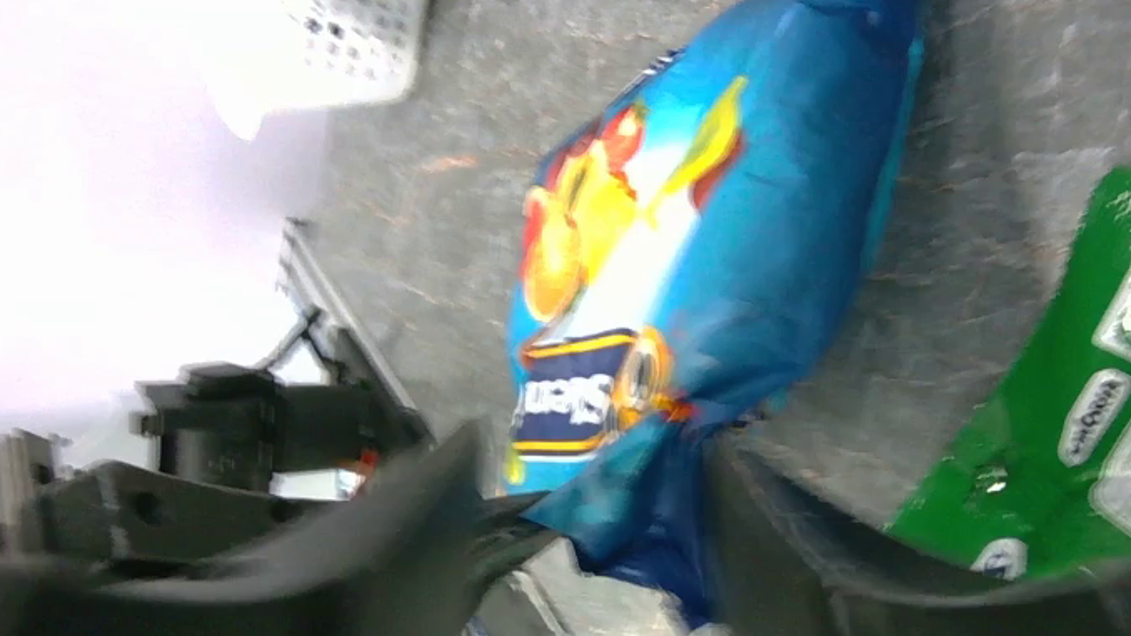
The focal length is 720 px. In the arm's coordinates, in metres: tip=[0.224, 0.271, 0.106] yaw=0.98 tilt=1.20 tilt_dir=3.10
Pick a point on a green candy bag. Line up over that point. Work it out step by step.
Green candy bag: at (1130, 453)
Spot straight below the gripper: (866, 416)
Error right in the picture ~ 0.070 m
Error up in the picture ~ -0.004 m
Picture right, in the arm's axes = (cos(yaw), sin(yaw)) = (cos(0.98), sin(0.98)) = (0.557, 0.830)
Picture up, in the arm's axes = (-sin(yaw), cos(yaw)) = (-0.830, 0.557)
Move = error right * picture right + error up * picture up = 0.070 * (0.557, 0.830) + (-0.004) * (-0.830, 0.557) = (0.042, 0.056) m
Goal = tip + move = (0.224, 0.271) + (0.042, 0.056) = (0.266, 0.327) m
Distance to move = sqrt(0.042**2 + 0.056**2) = 0.070 m
Already lined up (within 0.02 m)? 0.070 >= 0.02, so no
